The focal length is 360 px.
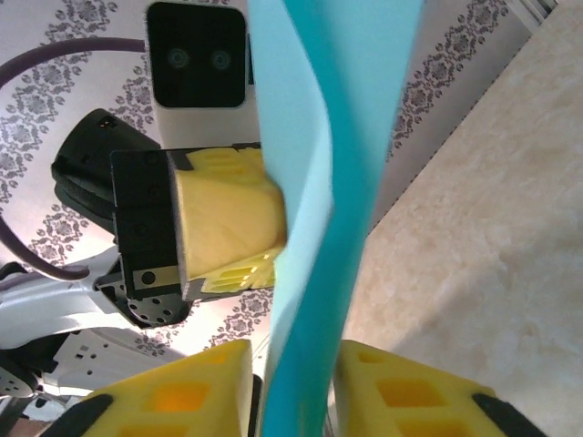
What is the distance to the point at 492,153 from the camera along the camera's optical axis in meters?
0.52

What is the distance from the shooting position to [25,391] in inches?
14.62

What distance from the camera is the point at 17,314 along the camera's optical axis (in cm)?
32.1

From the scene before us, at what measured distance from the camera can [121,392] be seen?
0.214 feet

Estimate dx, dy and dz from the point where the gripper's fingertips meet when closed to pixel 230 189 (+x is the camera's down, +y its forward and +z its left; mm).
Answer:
(-44, 4, 17)

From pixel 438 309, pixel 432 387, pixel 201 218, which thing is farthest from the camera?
pixel 438 309

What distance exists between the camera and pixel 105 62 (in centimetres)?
59.8

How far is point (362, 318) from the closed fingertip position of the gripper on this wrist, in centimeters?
48.5

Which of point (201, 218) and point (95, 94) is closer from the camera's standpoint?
point (201, 218)

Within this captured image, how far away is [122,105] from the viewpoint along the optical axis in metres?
0.62

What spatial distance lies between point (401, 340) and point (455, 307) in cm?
8.4

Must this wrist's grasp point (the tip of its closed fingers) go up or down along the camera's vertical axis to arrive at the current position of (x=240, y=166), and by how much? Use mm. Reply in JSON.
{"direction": "up", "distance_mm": 54}

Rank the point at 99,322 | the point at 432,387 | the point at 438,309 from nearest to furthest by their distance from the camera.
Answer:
the point at 432,387, the point at 99,322, the point at 438,309

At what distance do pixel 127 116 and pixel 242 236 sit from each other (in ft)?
2.06

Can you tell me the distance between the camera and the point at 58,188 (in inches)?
8.98

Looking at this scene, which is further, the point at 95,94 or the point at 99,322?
the point at 95,94

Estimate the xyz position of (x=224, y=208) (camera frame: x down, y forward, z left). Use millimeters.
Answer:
(-4, 98, 18)

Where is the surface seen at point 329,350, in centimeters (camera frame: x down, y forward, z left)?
(2.6, 7.3, -0.8)

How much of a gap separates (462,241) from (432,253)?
4.8cm

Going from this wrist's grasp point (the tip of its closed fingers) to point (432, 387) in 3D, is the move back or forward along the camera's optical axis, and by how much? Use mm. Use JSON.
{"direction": "back", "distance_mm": 25}

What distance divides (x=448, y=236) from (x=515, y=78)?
11.79 inches

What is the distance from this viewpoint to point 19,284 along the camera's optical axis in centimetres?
34.0

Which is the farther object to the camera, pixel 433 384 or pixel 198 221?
pixel 198 221

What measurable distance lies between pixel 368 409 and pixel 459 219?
0.49 m

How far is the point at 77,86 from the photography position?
0.61m

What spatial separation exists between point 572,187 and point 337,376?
0.41 meters

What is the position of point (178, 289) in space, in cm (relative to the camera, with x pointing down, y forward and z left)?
(3.2, 17.0, 5.4)
